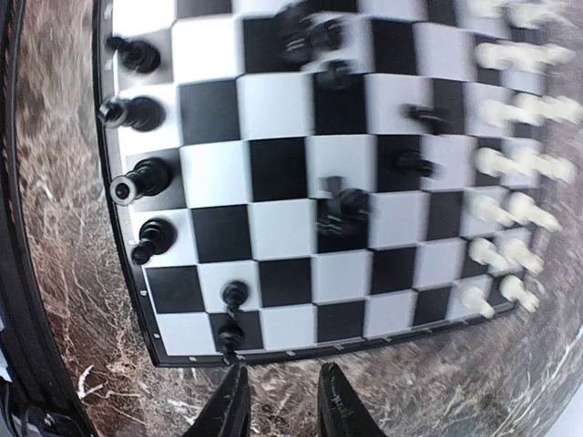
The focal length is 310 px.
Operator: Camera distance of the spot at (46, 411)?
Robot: 21.7 cm.
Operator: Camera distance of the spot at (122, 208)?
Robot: 15.1 cm.
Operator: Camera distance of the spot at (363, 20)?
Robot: 13.3 cm.
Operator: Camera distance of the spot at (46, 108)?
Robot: 14.5 cm.
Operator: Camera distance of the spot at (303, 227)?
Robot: 16.2 cm.
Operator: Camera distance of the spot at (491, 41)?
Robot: 13.8 cm.
